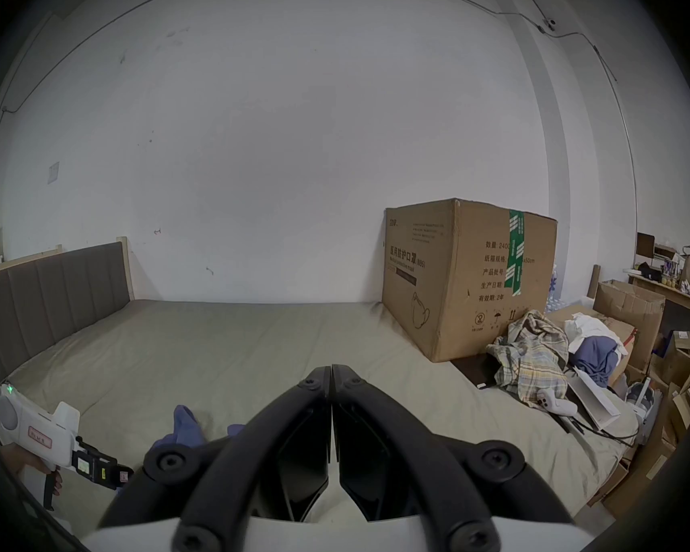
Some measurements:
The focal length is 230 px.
The surface at 246,308 sits 1038 mm from the camera.
From the lens, the surface at 190,269 is about 1057 mm away.
Straight-line distance, the surface at 230,281 to the surface at 476,120: 1733 mm.
The surface at 476,120 appears at a camera distance of 1049 mm.
The surface at 230,281 lies at roughly 1103 mm from the camera.
The direct distance between the surface at 270,198 and the surface at 377,206 works out to 533 mm.
